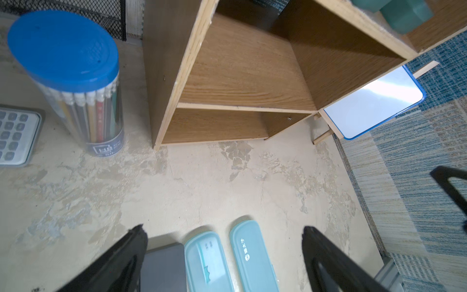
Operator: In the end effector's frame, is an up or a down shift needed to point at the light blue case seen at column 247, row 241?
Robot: down
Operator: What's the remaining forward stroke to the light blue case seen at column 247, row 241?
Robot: 15.3 cm
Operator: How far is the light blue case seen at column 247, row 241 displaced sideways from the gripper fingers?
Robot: right 4.4 cm
